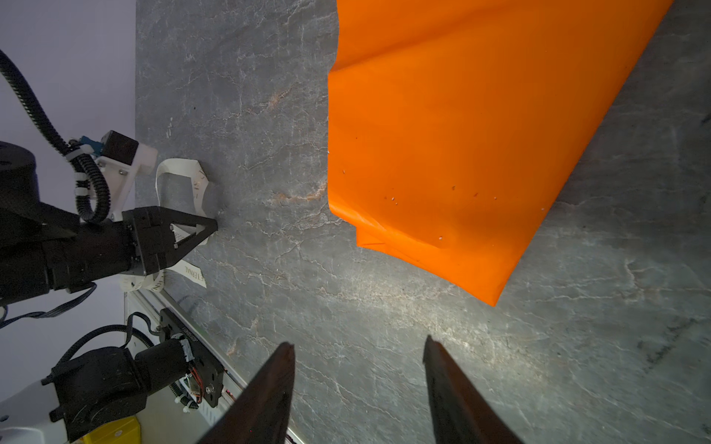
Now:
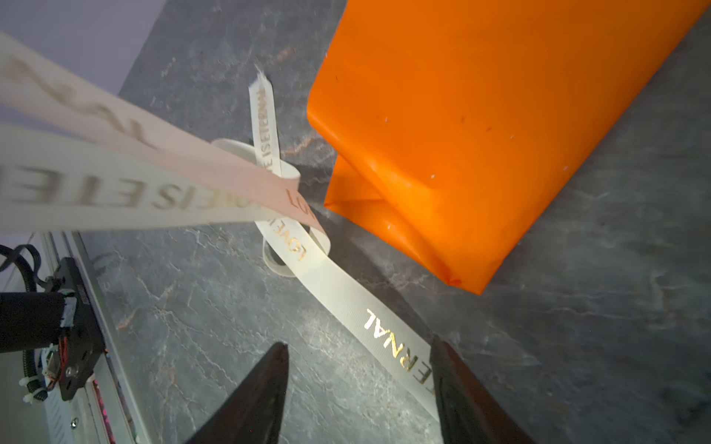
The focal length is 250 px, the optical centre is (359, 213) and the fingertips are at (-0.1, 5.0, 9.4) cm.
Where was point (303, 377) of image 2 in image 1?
[379, 368]
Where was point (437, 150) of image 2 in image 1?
[438, 217]
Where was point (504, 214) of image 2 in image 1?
[500, 253]
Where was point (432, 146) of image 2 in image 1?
[434, 215]
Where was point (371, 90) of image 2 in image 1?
[373, 175]
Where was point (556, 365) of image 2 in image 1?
[560, 336]
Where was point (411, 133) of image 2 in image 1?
[415, 206]
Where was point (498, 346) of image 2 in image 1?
[516, 329]
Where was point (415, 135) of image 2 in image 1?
[419, 207]
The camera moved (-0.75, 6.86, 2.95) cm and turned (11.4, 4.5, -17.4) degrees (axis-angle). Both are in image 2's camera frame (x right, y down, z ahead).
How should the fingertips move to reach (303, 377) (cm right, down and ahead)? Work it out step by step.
Match in image 1: (379, 368)
Lens distortion: small
Without the rotation = (379, 368) rotated by (-11.4, -4.5, 17.4) degrees = (298, 443)
Parallax in y = 443 - 377 = 66 px
Pixels from centre = 443 - 213 = 230 px
Depth = (focal length * move down - pixels from centre * move ahead) / parallax = (250 * 6.86 - 230 * 2.95) / 66 = (1715 - 678.5) / 66 = 1036.5 / 66 = 15.7 cm
Right of the camera: about -3.5 cm
Down from the camera: about 9.6 cm
From the fingertips = (right, down, depth) - fingertips = (-3.5, 9.6, 15.7) - (-0.1, 5.0, 9.4) = (-3.4, 4.6, 6.3) cm
If I closed now, would that point be between the fingertips? no
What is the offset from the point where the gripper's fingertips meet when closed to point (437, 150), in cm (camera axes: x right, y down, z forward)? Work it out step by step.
Match in image 1: (438, 217)
Lens distortion: small
Without the rotation = (438, 217) rotated by (-11.4, -4.5, 17.4) degrees = (407, 287)
Parallax in y = 287 - 150 = 137 px
Pixels from centre = 287 - 213 = 74 px
Depth = (focal length * move down - pixels from centre * move ahead) / parallax = (250 * 6.86 - 74 * 2.95) / 137 = (1715 - 218.3) / 137 = 1496.7 / 137 = 10.9 cm
Right of the camera = (x - centre x) * depth / focal length = (437 - 359) * 10.9 / 250 = 3.4 cm
Down from the camera = (y - centre y) * depth / focal length = (150 - 213) * 10.9 / 250 = -2.7 cm
From the fingertips = (right, down, depth) - fingertips = (3.4, -2.7, 10.9) - (-0.1, 5.0, 9.4) = (3.5, -7.7, 1.5) cm
If I closed now, would that point be between the fingertips? no
